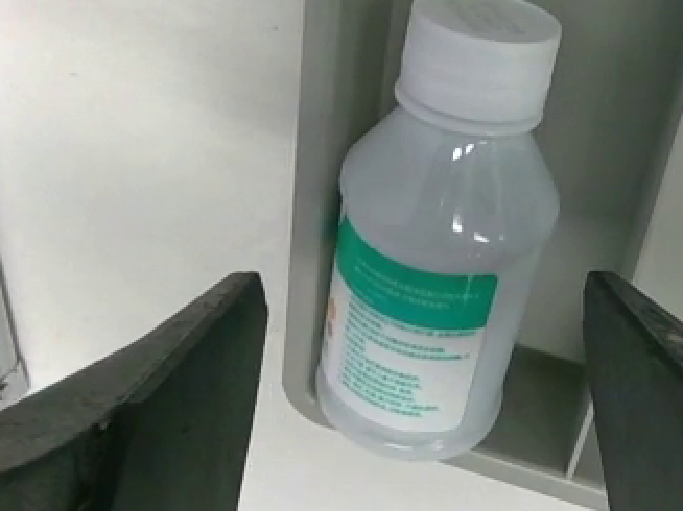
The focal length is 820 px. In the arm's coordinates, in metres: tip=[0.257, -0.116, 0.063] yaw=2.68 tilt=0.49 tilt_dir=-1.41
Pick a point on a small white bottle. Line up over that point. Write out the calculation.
Small white bottle: pixel (450, 201)
Going straight down, the gripper lands at: (430, 264)
Gap right in the picture ≈ 0.002 m
Gap up in the picture ≈ 0.011 m
Picture right, in the arm's axes = (cos(yaw), sin(yaw)) = (cos(2.68), sin(2.68)) = (-0.895, 0.445)
Picture up, in the arm's axes = (-sin(yaw), cos(yaw)) = (-0.445, -0.895)
Move = gap right · picture right + gap up · picture up = 0.002 · (-0.895, 0.445) + 0.011 · (-0.445, -0.895) = (-0.007, -0.009) m
Target = tip + move = (0.257, -0.116) + (-0.007, -0.009) = (0.250, -0.125) m
Distance to move = √((-0.007)² + (-0.009)²) = 0.011 m
Lined up already (within 0.02 m)? 0.011 < 0.02, so yes
